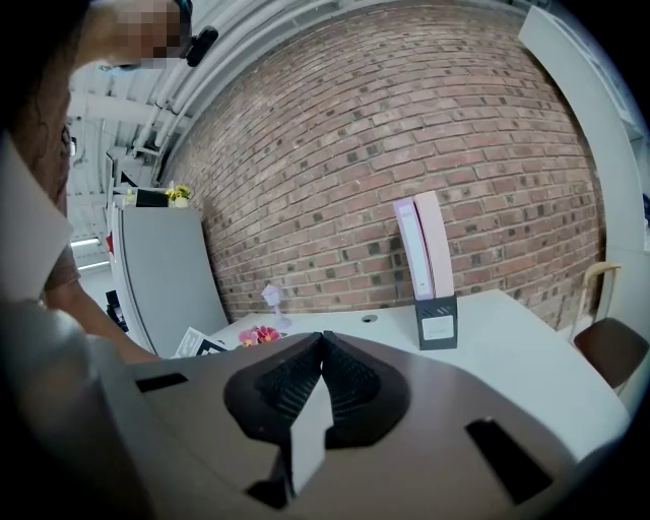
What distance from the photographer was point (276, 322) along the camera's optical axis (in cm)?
66.9

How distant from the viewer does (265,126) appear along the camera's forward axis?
2.076 ft

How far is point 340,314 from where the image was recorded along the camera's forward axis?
0.604 m

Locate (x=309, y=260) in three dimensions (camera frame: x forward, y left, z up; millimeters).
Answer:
(655, 72, -13)

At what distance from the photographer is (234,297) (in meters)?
0.924

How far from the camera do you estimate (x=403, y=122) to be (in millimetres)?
417

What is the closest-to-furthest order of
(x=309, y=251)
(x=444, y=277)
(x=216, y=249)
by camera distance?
1. (x=444, y=277)
2. (x=309, y=251)
3. (x=216, y=249)

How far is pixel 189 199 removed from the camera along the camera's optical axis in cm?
102.5

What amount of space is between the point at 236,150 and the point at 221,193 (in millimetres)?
279

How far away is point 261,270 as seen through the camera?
778 millimetres

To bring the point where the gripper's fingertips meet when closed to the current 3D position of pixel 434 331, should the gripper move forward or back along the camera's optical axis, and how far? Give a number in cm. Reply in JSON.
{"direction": "forward", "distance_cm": 16.0}

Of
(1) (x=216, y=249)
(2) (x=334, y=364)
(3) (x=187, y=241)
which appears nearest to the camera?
(2) (x=334, y=364)

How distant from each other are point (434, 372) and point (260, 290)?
87.3 cm

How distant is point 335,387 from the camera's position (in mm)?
86

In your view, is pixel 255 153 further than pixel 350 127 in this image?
Yes

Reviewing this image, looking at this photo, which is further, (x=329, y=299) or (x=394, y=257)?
(x=329, y=299)

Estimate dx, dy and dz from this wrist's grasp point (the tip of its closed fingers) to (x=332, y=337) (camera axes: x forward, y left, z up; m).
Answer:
(-0.009, -0.011, -0.002)

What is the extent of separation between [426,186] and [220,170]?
1.136 meters

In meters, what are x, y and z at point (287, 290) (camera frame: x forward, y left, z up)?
(0.728, 0.186, -0.164)

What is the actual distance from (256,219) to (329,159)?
0.459 m

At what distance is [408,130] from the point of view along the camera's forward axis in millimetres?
418

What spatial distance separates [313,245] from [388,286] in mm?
341

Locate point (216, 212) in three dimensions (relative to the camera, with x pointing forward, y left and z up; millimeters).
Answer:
(870, 722, 295)

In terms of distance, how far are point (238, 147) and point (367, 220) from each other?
86.9 centimetres

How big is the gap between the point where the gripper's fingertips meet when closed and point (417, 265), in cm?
25.6

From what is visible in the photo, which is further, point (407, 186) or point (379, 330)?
point (407, 186)

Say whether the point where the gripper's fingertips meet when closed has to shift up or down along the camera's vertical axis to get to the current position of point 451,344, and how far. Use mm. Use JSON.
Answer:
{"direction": "down", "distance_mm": 135}
